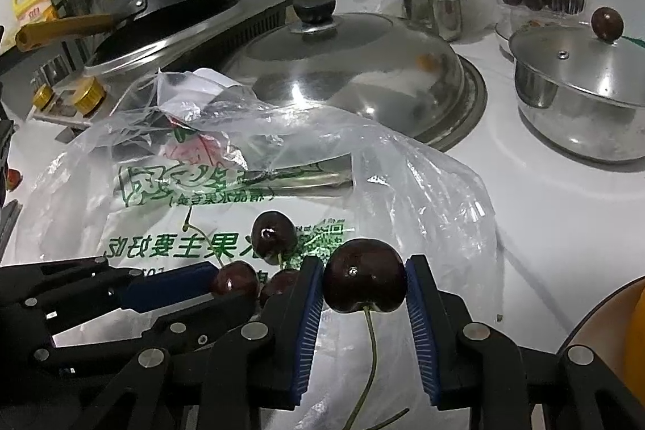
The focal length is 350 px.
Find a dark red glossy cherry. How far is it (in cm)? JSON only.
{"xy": [363, 274], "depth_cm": 11.1}
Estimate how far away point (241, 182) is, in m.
0.246
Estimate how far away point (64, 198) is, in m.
0.172
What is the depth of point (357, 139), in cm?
17.1
